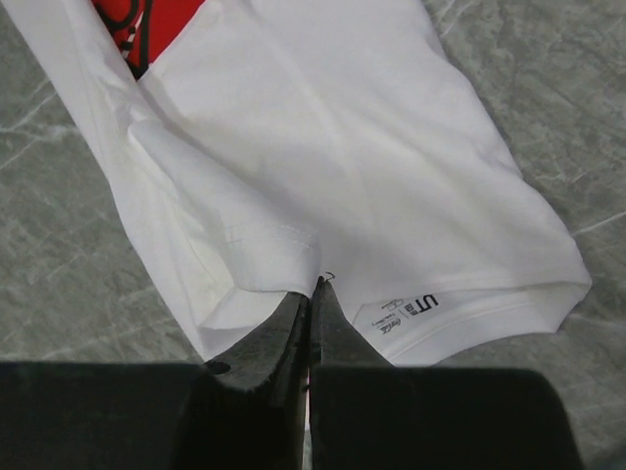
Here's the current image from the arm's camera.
Which one is more distant from the lens: the surface at column 26, row 226 or the surface at column 306, row 221? Tell me briefly.

The surface at column 26, row 226, I'd say.

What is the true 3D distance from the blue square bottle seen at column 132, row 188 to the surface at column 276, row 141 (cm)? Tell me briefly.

This photo doesn't show any blue square bottle.

the depth at the neck label (cm)? Tell me briefly.

The camera is 29.2 cm from the neck label.

